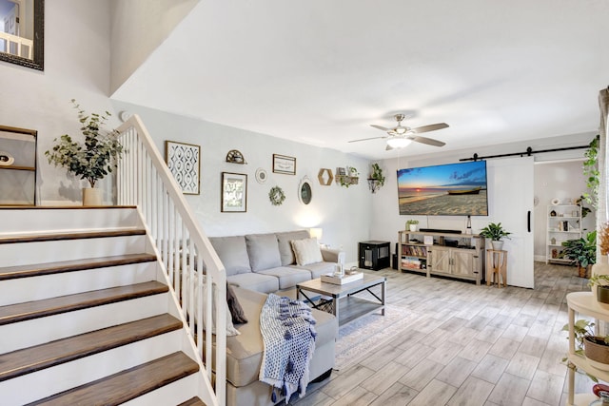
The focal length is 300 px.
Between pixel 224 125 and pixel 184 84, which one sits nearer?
pixel 184 84

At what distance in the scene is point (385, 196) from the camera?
7098mm

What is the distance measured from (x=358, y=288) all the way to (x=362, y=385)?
1198 mm

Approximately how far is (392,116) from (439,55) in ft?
4.98

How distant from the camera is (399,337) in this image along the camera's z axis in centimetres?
322

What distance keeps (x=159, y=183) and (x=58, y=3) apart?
8.09ft

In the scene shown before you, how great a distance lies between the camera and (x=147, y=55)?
2385mm

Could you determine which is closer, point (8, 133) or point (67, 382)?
point (67, 382)

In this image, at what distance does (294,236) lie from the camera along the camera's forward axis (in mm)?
5035

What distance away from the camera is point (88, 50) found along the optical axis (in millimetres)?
3188

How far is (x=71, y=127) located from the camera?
308cm

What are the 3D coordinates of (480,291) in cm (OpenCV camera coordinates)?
(295, 149, 500)

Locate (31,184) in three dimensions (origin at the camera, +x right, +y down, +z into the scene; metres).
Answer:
(-2.59, -0.17, 2.83)

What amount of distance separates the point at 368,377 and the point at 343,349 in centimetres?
50

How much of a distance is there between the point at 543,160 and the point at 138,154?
6.14m

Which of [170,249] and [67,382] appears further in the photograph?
[170,249]

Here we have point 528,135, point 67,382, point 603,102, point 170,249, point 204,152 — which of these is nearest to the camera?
point 67,382

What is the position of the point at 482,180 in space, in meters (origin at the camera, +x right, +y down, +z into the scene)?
(3.33, -0.43, 5.57)

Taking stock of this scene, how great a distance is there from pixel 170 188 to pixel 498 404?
2.78 meters

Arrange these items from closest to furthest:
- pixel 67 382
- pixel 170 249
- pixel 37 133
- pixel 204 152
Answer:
pixel 67 382 → pixel 170 249 → pixel 37 133 → pixel 204 152

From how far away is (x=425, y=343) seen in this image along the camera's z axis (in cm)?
308

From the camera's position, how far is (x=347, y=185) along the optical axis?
640cm

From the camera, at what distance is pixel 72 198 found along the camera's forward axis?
10.1 feet
